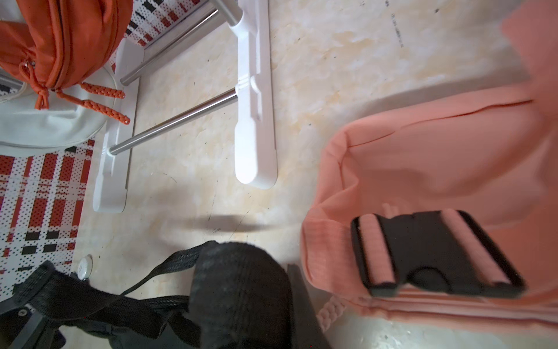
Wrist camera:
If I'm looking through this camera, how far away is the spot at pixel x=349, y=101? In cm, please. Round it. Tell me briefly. About 22 centimetres.
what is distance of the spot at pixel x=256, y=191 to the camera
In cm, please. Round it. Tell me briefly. It's 26 centimetres away.
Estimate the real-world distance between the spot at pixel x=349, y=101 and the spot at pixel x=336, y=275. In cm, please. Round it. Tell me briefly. I get 17 centimetres.
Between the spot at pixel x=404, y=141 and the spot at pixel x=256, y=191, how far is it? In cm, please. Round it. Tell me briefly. About 17 centimetres apart.
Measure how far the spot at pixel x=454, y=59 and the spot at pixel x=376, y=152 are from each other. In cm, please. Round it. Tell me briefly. Around 11 centimetres.
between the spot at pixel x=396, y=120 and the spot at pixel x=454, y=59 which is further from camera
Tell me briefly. The spot at pixel x=454, y=59 is the farther one.
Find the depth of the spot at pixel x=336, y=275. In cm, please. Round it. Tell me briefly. Close to 11 centimetres.
